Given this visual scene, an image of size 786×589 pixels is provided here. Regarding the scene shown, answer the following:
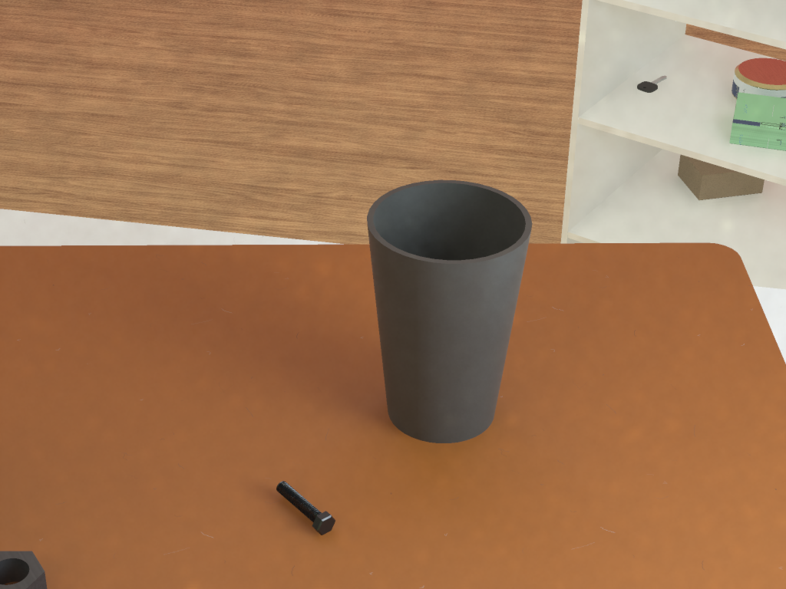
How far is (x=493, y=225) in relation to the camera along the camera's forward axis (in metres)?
0.768

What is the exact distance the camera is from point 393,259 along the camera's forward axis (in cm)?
71.7

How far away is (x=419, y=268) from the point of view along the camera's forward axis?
710 millimetres

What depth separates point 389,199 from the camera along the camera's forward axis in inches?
29.76

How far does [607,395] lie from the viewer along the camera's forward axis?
81.1 cm

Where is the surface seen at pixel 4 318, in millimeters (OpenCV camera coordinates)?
(-210, 13, 859)

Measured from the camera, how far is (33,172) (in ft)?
7.965

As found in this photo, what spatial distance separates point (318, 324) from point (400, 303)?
0.453 feet

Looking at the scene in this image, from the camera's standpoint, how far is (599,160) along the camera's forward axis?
1.995m

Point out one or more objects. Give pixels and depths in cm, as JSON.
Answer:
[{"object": "cup", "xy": [445, 301], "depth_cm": 71.9}]

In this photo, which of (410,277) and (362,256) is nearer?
(410,277)

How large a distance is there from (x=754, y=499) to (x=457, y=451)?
0.142 m

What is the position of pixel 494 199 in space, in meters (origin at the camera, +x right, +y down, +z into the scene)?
(0.049, -0.046, 0.762)

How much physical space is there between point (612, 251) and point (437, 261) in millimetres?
248

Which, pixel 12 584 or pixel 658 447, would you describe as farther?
pixel 658 447

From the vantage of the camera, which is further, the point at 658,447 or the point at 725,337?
the point at 725,337

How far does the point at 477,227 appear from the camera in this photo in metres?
0.774

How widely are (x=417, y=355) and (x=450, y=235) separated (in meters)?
0.070
